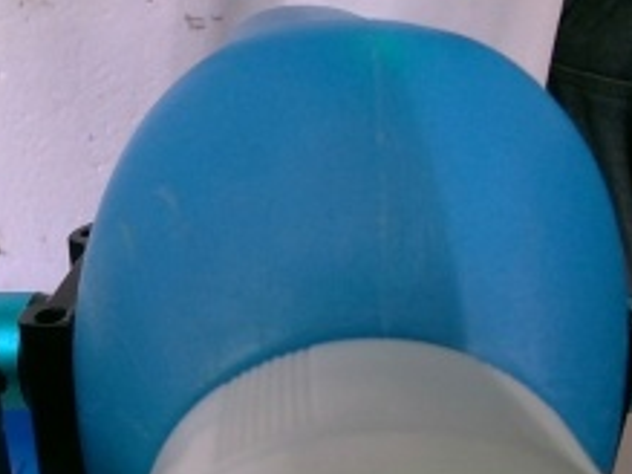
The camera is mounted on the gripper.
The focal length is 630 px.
What is the depth value of the spot at (93, 466)?

84 mm

What's the distance to the spot at (229, 67) from the camera position?

86 mm

please estimate depth for the spot at (142, 267)

79 mm

